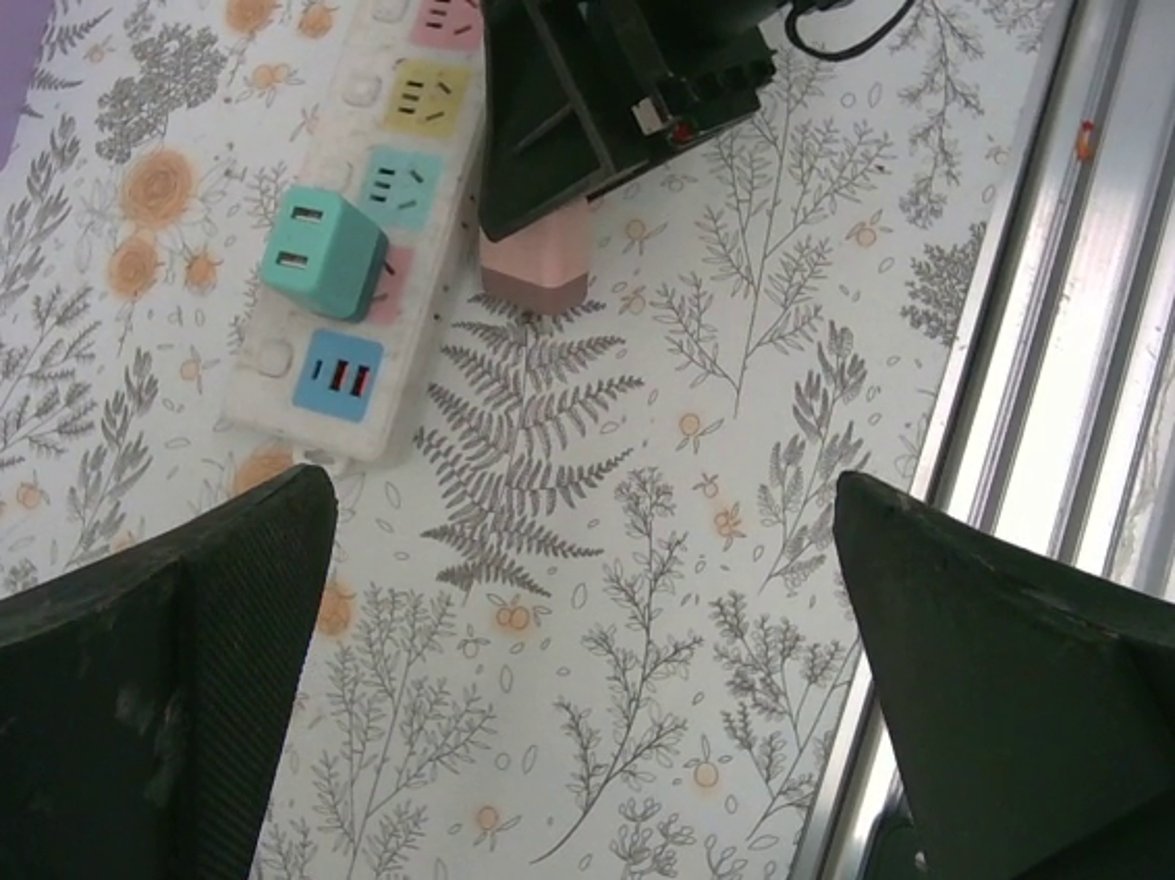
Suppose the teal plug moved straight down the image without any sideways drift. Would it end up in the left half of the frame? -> Yes.
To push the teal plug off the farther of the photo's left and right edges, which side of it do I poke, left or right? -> Left.
